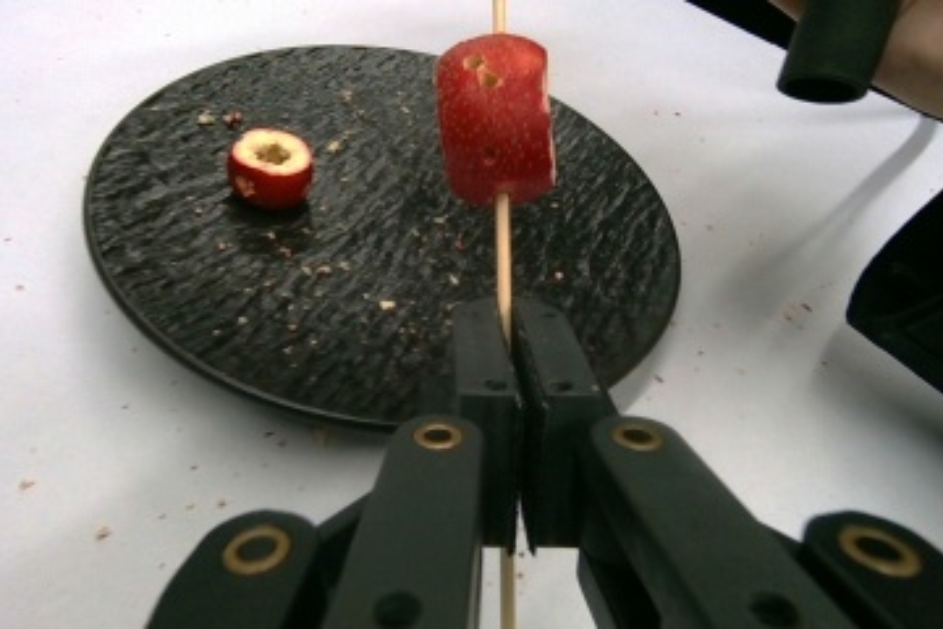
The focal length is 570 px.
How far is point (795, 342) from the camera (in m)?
0.223
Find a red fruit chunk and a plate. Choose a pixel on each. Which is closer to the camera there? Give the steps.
Red fruit chunk: at (493, 95), depth ≈ 9.5 cm
Plate: at (297, 300), depth ≈ 17.7 cm
Compare the depths: 9.5 < 17.7
Answer: red fruit chunk
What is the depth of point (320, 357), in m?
0.160
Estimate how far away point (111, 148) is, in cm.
19.2
